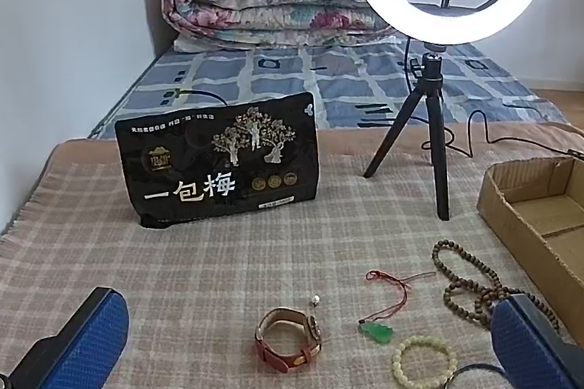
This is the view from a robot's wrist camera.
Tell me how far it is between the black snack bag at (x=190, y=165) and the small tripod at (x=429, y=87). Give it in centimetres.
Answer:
30.3 centimetres.
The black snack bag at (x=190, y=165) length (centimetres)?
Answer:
23.4 centimetres.
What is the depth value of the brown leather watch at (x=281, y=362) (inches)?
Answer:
13.6 inches.
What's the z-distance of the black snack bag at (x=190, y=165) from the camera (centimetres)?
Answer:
50.6 centimetres.
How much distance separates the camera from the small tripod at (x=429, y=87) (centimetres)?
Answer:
52.1 centimetres.
